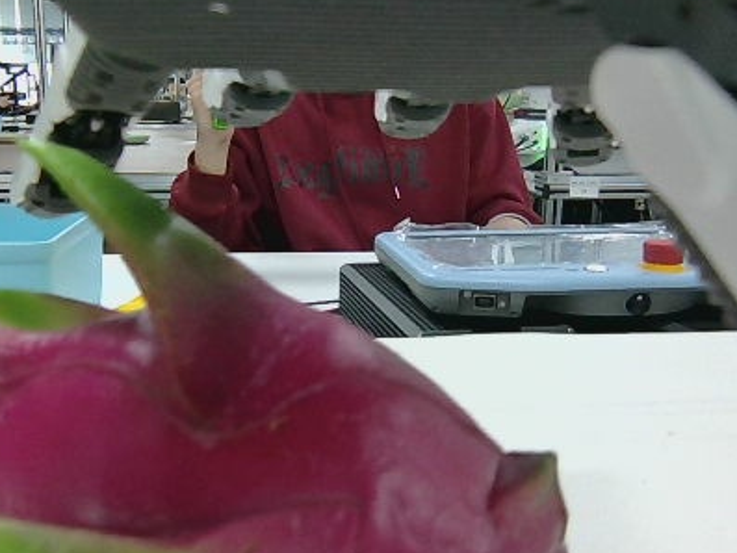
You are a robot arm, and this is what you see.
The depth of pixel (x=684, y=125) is 0.079 meters.
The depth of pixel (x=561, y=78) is 0.108 meters.
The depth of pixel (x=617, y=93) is 0.083 meters.
